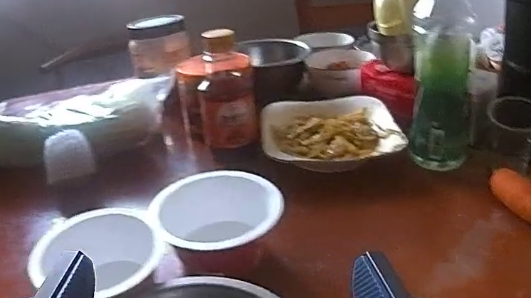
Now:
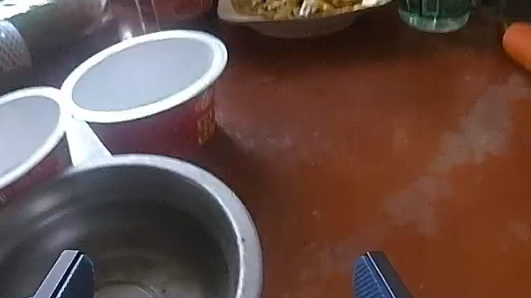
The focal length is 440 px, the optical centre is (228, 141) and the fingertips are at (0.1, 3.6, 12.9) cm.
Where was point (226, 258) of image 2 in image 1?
out of view
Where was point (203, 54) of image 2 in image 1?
[262, 196]
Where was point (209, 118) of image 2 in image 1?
[263, 246]
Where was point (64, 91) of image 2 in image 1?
[152, 216]
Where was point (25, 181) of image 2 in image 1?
[131, 292]
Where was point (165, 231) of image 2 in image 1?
out of view
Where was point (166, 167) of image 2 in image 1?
[239, 287]
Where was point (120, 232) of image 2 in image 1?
out of view
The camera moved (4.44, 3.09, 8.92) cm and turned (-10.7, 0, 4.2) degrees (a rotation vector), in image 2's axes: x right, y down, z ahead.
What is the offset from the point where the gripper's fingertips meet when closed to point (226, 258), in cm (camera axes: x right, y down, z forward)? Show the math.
Same point in image 1: out of view, so can't triangulate
Depth ≈ 17.2 cm
Right of the camera = (x - centre x) · depth / focal length = (226 - 228) · 17.2 / 440 = -0.1 cm
Down from the camera = (y - centre y) · depth / focal length = (258 - 141) · 17.2 / 440 = 4.6 cm
From the fingertips = (right, down, depth) - fingertips = (-0.1, 4.6, 17.2) - (0.1, 3.6, 12.9) = (-0.2, 1.0, 4.3) cm
Would the fingertips close on that exact spot? no
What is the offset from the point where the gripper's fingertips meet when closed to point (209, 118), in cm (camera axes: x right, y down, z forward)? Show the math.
Same point in image 1: (263, 246)
Lens distortion: small
With the camera's turn undone = (263, 246) rotated by (10.7, 0, -4.2) degrees = (267, 159)
Parallax in x = 267 - 209 = 58 px
Pixels from centre = 267 - 228 = 39 px
Depth = (focal length · move right - pixels from centre · move ahead) / parallax = (440 · 4.44 - 39 · 8.92) / 58 = (1953.6 - 347.88) / 58 = 1605.72 / 58 = 27.7 cm
Right of the camera = (x - centre x) · depth / focal length = (209 - 228) · 27.7 / 440 = -1.2 cm
Down from the camera = (y - centre y) · depth / focal length = (118 - 141) · 27.7 / 440 = -1.4 cm
From the fingertips = (right, down, depth) - fingertips = (-1.2, -1.4, 27.7) - (0.1, 3.6, 12.9) = (-1.3, -5.0, 14.8) cm
Would the fingertips close on that exact spot? no
